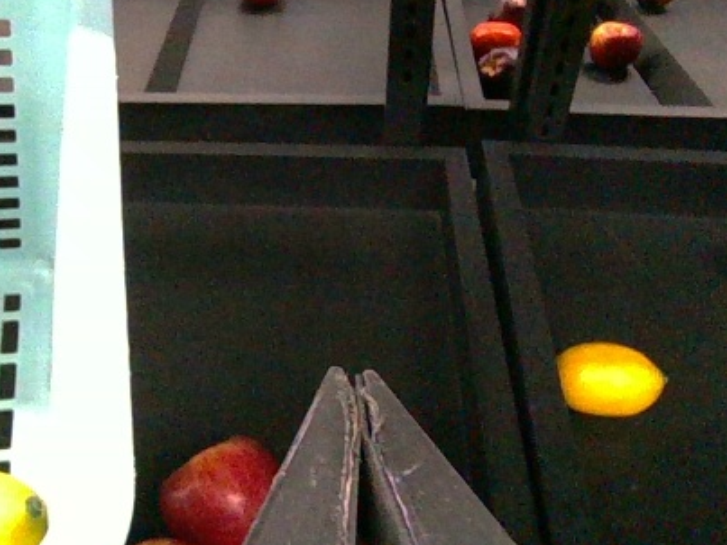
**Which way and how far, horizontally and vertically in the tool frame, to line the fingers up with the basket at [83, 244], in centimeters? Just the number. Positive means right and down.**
(-7.1, 4.1)

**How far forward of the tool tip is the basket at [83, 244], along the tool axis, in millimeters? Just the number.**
110

